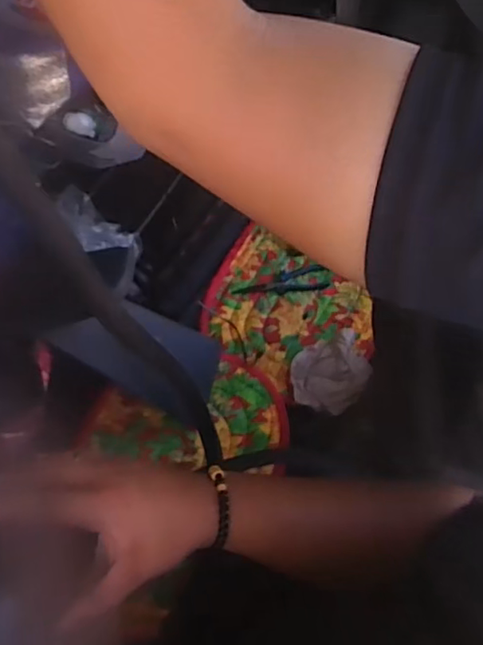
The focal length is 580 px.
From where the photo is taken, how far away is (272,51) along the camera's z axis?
0.803ft

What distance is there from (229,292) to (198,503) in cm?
78.8

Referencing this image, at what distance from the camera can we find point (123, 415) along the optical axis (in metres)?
1.06

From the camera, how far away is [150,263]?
1033 millimetres

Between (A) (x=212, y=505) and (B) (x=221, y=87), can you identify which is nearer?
(B) (x=221, y=87)

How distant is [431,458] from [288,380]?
435 mm

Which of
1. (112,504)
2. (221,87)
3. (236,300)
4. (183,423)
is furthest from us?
(236,300)

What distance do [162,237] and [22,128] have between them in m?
0.29

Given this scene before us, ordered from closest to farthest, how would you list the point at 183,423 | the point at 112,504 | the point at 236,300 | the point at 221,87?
the point at 221,87
the point at 112,504
the point at 183,423
the point at 236,300

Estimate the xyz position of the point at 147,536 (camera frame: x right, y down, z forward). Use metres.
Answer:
(-0.064, 0.147, 0.403)

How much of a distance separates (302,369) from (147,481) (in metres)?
0.69

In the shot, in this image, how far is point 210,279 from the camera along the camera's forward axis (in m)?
1.19

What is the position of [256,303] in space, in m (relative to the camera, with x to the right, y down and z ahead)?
(0.029, -0.037, 1.161)

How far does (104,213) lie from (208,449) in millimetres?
446

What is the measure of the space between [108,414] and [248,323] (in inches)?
12.25

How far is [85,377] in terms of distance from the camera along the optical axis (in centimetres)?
98.3

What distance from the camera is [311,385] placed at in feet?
3.47

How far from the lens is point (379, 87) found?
24.8 centimetres

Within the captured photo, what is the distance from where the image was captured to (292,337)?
112.2cm

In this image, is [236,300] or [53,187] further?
[236,300]

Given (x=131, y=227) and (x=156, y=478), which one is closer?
(x=156, y=478)

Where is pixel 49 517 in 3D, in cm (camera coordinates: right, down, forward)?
(-12.3, 12.5, 37.7)

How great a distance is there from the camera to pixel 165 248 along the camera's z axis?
42.59 inches
